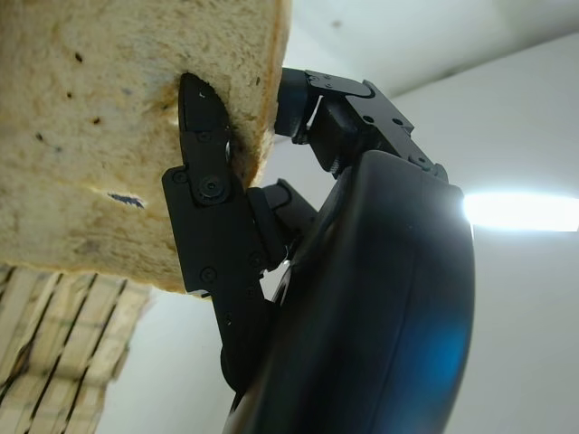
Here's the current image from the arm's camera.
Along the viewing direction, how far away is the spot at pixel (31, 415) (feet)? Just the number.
7.4
